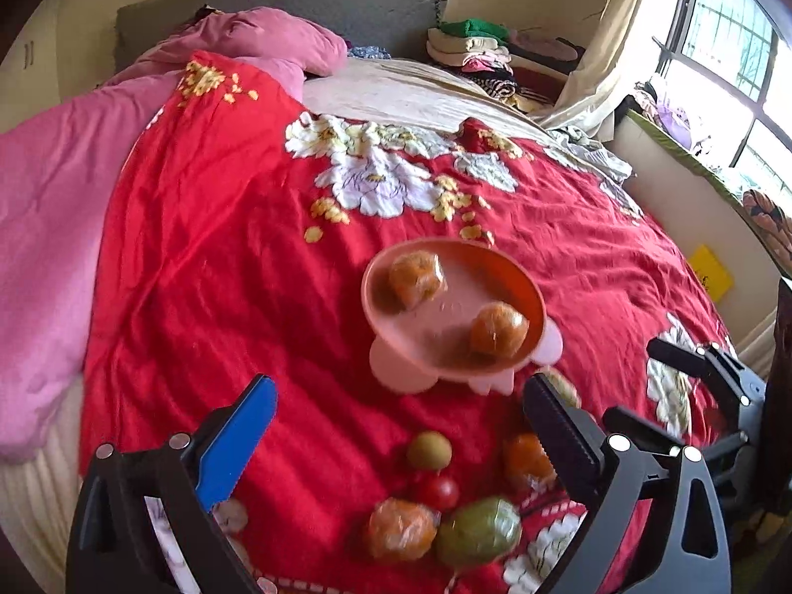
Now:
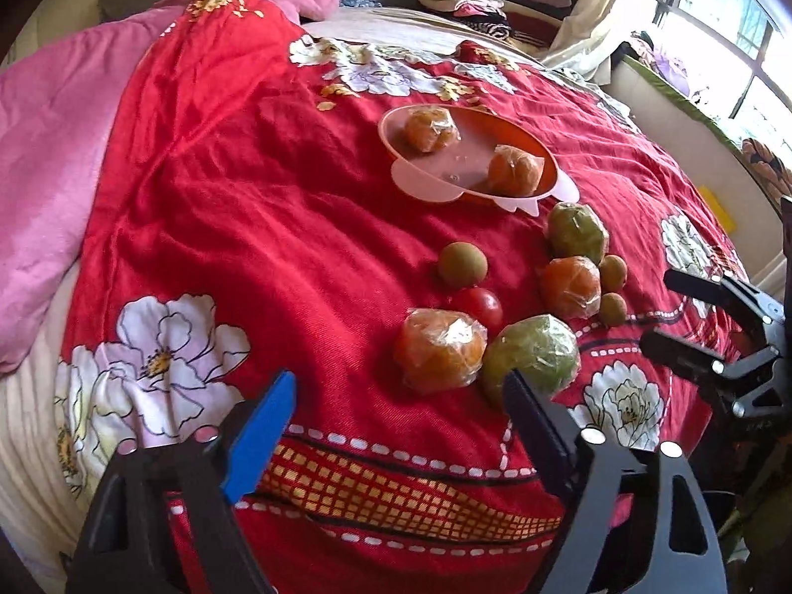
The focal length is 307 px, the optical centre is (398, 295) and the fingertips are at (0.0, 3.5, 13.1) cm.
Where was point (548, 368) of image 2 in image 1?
[485, 553]
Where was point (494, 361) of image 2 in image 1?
[444, 538]
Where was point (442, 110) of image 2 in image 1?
[430, 257]
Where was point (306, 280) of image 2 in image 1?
[291, 472]
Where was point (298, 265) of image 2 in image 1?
[283, 458]
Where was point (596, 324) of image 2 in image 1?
[550, 488]
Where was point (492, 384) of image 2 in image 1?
[442, 550]
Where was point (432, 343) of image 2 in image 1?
[387, 547]
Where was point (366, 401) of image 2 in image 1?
[338, 567]
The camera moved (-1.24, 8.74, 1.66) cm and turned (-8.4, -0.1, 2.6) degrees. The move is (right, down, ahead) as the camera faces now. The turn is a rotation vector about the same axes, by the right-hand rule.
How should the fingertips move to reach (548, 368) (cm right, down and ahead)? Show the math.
In image 1: (485, 553)
Lens distortion: too large to triangulate
Estimated depth: about 12.3 cm
Right of the camera: about 6.7 cm
Down from the camera: about 3.3 cm
Offset = (right, down, depth) - fingertips = (6.7, 3.3, 12.3) - (0.0, 3.5, 13.1) = (6.7, -0.2, -0.8) cm
Would the fingertips close on that exact spot? no
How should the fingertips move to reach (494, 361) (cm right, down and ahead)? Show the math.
In image 1: (444, 538)
Lens distortion: too large to triangulate
Estimated depth: about 13.2 cm
Right of the camera: about 4.4 cm
Down from the camera: about 3.0 cm
Offset = (right, down, depth) - fingertips = (4.4, 3.0, 13.2) - (0.0, 3.5, 13.1) = (4.4, -0.5, 0.1) cm
Would the fingertips close on that exact spot? maybe
